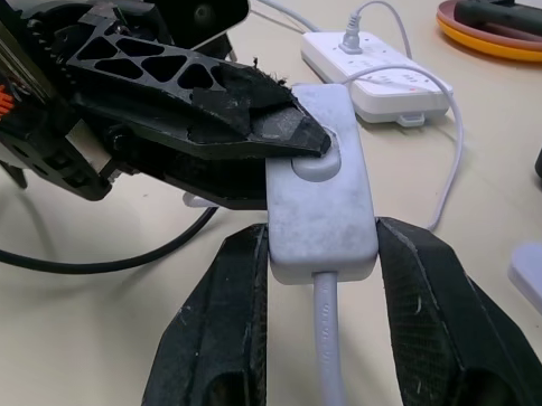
Operator: What distance is there between the surface at <6, 359> and the switch at pixel <320, 208> (centimeters)?
Robot: Approximately 18.2 cm
Operator: What is the range offset of the surface at <156, 27> behind the switch at pixel <320, 208> (centimeters)?
Robot: Approximately 3.3 cm
Operator: How much distance separates the camera from the surface at <6, 359> (centimeters)?
Robot: Approximately 20.2 cm
